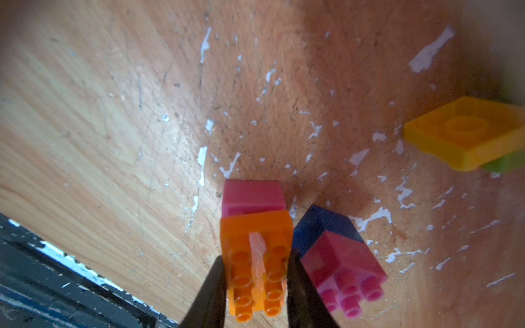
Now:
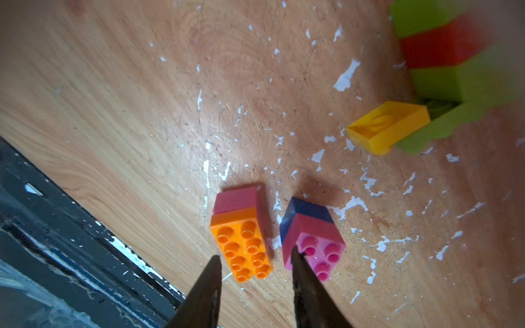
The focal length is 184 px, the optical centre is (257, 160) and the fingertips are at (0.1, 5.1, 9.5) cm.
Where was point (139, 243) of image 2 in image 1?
[88, 252]
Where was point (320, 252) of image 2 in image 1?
[357, 288]
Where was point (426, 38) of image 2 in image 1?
out of view
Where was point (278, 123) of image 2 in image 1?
[321, 106]
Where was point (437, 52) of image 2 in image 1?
out of view
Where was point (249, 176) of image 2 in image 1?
[264, 175]
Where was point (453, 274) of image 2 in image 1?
[443, 281]
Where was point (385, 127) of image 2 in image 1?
[483, 135]
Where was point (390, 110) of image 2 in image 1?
[473, 110]
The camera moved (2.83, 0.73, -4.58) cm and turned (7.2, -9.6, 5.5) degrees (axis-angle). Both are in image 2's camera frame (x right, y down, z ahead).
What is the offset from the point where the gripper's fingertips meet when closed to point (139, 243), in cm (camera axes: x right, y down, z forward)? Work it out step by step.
Same point in image 1: (88, 252)
Lens distortion: small
Without the rotation = (88, 252) rotated by (-7.2, 9.6, -5.5) degrees = (138, 283)
Disparity in y = 283 - 243 = 40 px
Pixels from centre = 283 - 160 = 123 px
Depth = (focal length * move down - pixels from centre * move ahead) / disparity = (184 * 0.73 - 123 * (-4.58)) / 40 = (134.32 - (-563.34)) / 40 = 697.66 / 40 = 17.4 cm
Right of the camera ~ -11.1 cm
Down from the camera ~ 7.4 cm
From the fingertips = (right, down, depth) - fingertips = (-11.1, 7.4, 17.4) - (0.1, 5.1, 9.5) = (-11.2, 2.3, 7.9) cm
Would the fingertips close on that exact spot? no
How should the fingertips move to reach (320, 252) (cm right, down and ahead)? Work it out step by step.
Same point in image 1: (357, 288)
Lens distortion: small
Without the rotation = (357, 288) rotated by (-7.2, 9.6, -5.5) degrees = (433, 332)
Disparity in x = 433 - 320 = 113 px
Pixels from centre = 433 - 257 = 176 px
Depth = (focal length * move right - pixels from centre * move ahead) / disparity = (184 * 2.83 - 176 * (-4.58)) / 113 = (520.72 - (-806.08)) / 113 = 1326.8 / 113 = 11.7 cm
Right of the camera ~ 4.1 cm
Down from the camera ~ 5.5 cm
From the fingertips = (right, down, depth) - fingertips = (4.1, 5.5, 11.7) - (0.1, 5.1, 9.5) = (4.0, 0.4, 2.2) cm
Would the fingertips close on that exact spot? no
